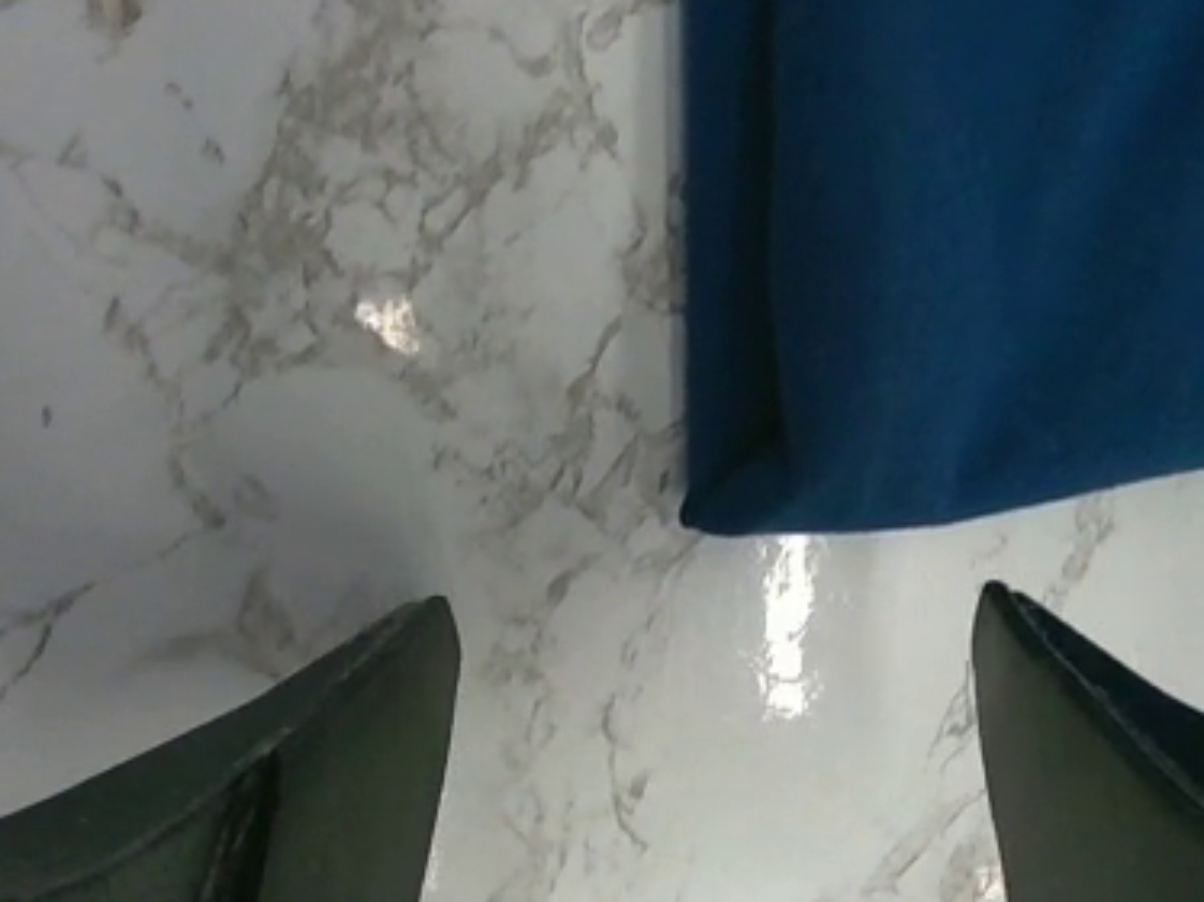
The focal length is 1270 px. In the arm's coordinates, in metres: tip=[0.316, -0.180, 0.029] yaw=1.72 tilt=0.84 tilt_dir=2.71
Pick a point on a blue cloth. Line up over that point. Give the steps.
Blue cloth: pixel (1186, 82)
Spot straight below the gripper: (627, 587)
Gap right in the picture: about 0.090 m
Gap up in the picture: about 0.067 m
Picture right, in the arm's axes = (cos(yaw), sin(yaw)) = (cos(1.72), sin(1.72)) = (-0.149, 0.989)
Picture up, in the arm's axes = (-sin(yaw), cos(yaw)) = (-0.989, -0.149)
Move = gap right * picture right + gap up * picture up = 0.090 * (-0.149, 0.989) + 0.067 * (-0.989, -0.149) = (-0.080, 0.079) m
Target = tip + move = (0.316, -0.180) + (-0.080, 0.079) = (0.236, -0.101) m
Distance to move = sqrt((-0.080)^2 + 0.079^2) = 0.112 m
Lined up before moving (within 0.02 m)? 0.112 >= 0.02, so no
